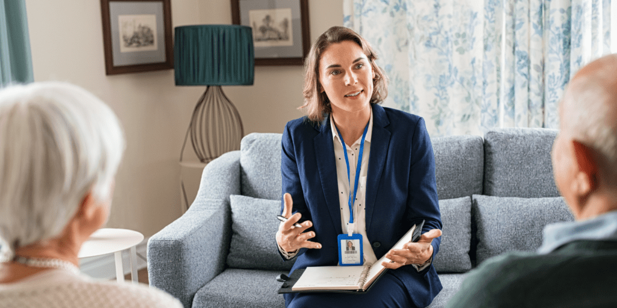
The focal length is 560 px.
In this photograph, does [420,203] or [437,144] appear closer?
[420,203]

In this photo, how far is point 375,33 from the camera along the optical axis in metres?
3.30

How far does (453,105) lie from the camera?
3139 mm

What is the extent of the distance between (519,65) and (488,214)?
40.6 inches

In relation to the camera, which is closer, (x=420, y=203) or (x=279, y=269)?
(x=420, y=203)

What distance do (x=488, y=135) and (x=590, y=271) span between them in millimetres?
1761

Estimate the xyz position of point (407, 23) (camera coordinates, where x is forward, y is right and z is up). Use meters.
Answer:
(3.19, 0.56, 0.74)

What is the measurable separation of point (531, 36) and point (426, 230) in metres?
1.47

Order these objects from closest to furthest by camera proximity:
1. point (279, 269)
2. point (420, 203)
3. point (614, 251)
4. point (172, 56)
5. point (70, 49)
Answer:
point (614, 251), point (420, 203), point (279, 269), point (70, 49), point (172, 56)

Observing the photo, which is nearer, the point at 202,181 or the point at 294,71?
the point at 202,181

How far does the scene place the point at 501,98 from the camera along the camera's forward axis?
3041mm

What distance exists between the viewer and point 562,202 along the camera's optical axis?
2.14m

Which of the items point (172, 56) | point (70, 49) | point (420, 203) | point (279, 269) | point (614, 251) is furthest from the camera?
point (172, 56)

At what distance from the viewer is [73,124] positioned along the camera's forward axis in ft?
2.47

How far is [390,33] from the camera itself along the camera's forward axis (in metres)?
3.28

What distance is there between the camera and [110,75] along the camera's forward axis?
11.0 feet

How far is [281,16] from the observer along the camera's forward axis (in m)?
3.75

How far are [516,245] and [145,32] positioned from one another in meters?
2.55

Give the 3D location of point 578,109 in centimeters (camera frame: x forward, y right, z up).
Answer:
(78, 38, 6)

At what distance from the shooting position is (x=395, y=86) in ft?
10.8

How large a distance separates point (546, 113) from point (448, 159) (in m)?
0.84

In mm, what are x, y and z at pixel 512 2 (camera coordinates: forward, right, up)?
(2875, 1046, 780)

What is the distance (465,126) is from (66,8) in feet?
7.52
